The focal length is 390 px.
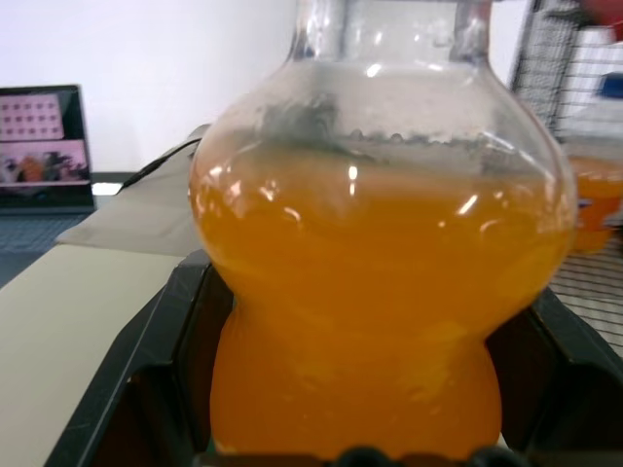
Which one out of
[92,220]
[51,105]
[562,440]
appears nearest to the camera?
[562,440]

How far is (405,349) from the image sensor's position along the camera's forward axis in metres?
0.065

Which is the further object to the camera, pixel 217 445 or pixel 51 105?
pixel 51 105

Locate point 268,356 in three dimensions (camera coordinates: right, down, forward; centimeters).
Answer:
(-0.8, 2.2, 7.0)

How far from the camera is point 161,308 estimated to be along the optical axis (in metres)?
0.067

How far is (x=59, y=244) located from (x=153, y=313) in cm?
39.9

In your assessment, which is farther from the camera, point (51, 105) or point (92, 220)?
point (51, 105)

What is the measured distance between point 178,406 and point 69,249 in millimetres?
391

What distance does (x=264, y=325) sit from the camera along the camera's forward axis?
68mm

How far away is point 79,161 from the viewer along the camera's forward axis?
2.169ft

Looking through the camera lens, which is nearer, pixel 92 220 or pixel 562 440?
pixel 562 440

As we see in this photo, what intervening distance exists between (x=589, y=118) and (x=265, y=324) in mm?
385

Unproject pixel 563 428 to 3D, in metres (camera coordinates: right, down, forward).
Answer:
(0.041, 0.032, 0.062)

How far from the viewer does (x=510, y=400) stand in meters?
0.071

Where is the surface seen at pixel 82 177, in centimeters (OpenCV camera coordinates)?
(-39.9, -9.9, 66.5)

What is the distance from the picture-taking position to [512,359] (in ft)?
0.232

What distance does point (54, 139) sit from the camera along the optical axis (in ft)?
2.145

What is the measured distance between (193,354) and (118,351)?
12mm

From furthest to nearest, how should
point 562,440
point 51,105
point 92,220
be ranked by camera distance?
1. point 51,105
2. point 92,220
3. point 562,440

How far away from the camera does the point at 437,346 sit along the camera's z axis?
65 millimetres

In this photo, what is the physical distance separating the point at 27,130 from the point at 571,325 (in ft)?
2.669

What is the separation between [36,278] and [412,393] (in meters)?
0.382

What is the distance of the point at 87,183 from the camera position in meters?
0.668
